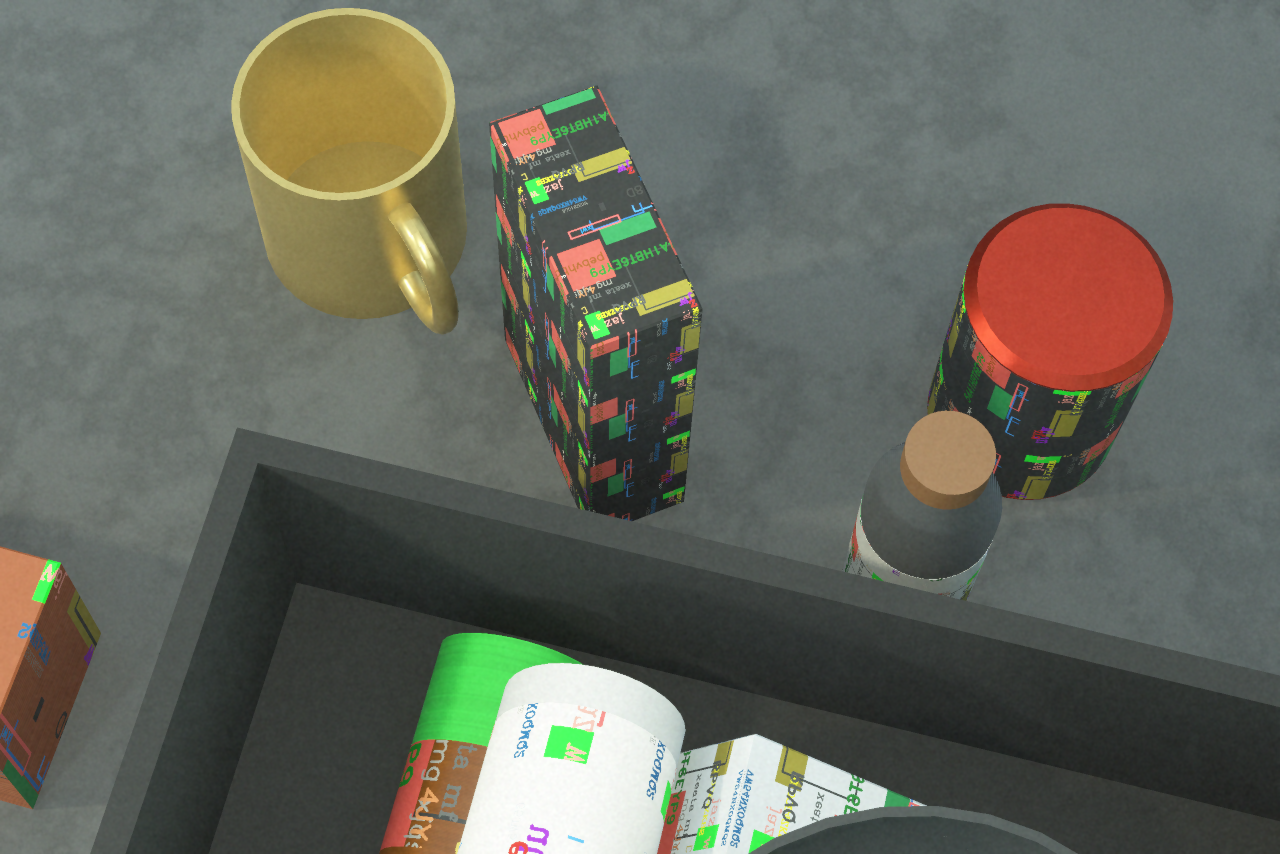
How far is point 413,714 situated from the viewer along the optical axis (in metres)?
0.90

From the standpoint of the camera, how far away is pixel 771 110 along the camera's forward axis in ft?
3.30

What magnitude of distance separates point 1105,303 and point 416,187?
252 mm

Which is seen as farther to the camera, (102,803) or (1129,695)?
(102,803)

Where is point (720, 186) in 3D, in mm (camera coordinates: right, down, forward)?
(33, -98, 991)

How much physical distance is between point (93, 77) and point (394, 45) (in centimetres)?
16.0

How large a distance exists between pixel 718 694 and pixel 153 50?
0.36 m

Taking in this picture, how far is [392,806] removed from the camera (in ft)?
2.89

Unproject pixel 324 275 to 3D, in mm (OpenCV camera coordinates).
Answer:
(-122, -58, 933)

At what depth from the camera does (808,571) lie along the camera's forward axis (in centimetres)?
79.7

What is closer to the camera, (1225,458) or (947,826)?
(947,826)

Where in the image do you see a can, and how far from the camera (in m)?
[1053, 342], 0.843 m

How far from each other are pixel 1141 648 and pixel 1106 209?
0.852ft

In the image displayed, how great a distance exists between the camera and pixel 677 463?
89.5 cm

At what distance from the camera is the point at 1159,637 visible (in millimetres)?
917

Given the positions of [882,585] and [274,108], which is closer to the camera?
[882,585]

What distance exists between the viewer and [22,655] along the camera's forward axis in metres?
0.82

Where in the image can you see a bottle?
(930, 508)

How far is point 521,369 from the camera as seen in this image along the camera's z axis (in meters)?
0.94
